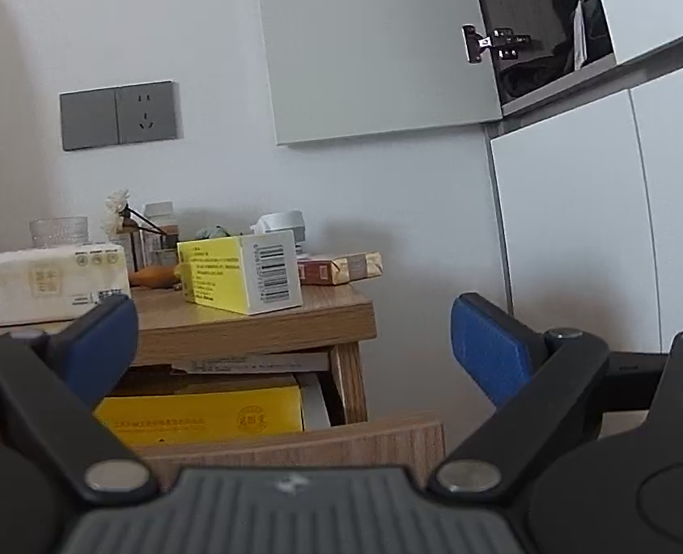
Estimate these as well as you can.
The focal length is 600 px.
The depth at the spot at column 137, row 387 is 45.3 centimetres.
The depth of the spot at column 239, row 433 is 45.4 centimetres.
The depth of the red pack at column 326, row 270 exceeds that of the spot at column 559, row 540 by 46.0 centimetres.
The depth at the spot at column 230, row 242 is 39.9 centimetres.
Comparing the spot at column 137, row 416 and the spot at column 658, row 363, the more distant object is the spot at column 137, row 416.
Relative to the camera, the spot at column 456, row 403 sits at a depth of 94.6 centimetres.
